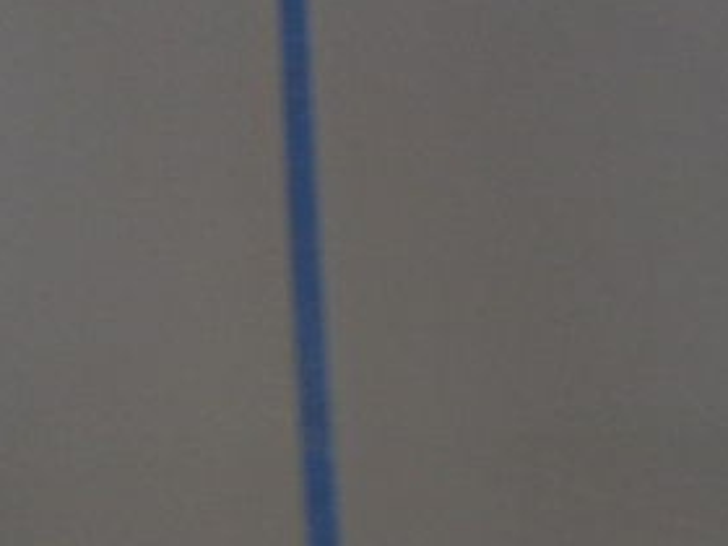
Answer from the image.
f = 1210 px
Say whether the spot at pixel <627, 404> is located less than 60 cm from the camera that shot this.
yes
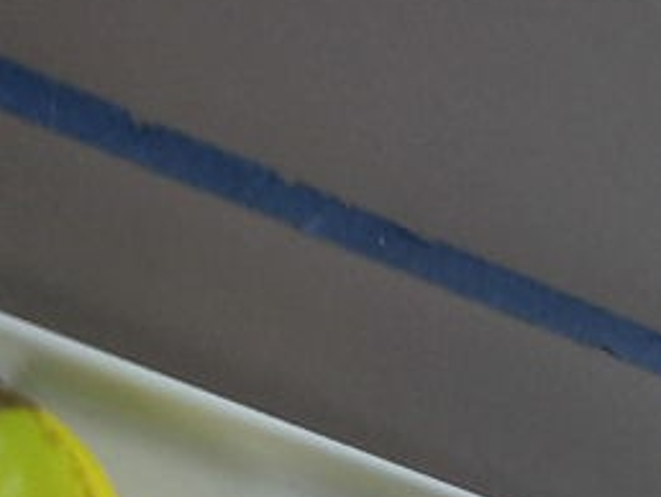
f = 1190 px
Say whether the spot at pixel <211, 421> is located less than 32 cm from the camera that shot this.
yes
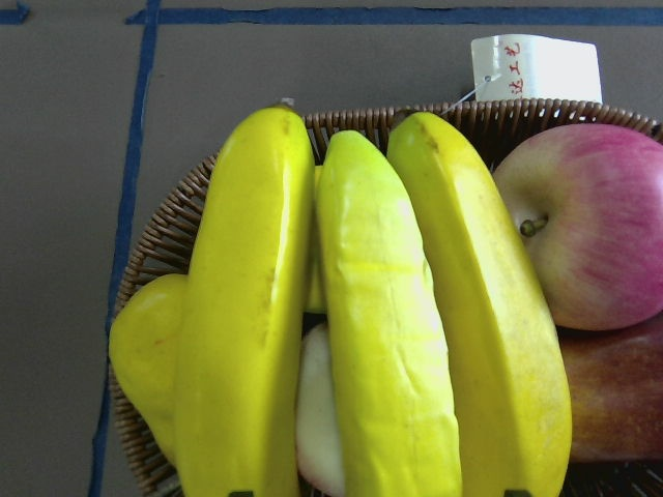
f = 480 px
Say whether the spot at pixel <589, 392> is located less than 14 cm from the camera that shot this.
no
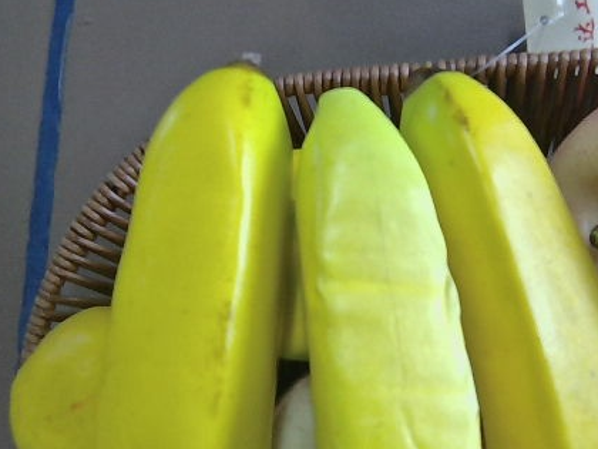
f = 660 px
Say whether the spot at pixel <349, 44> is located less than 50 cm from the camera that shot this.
yes
